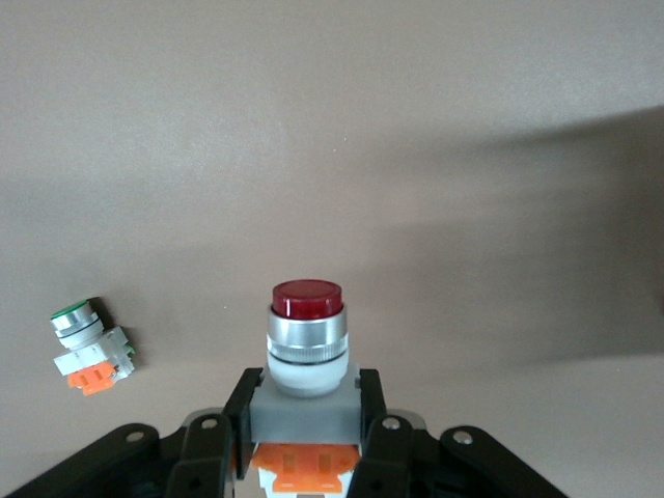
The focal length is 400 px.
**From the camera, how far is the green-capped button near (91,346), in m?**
0.28 m

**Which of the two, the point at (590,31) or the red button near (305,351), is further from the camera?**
The point at (590,31)

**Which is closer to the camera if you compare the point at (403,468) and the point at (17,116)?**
The point at (403,468)

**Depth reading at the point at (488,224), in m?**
0.28 m

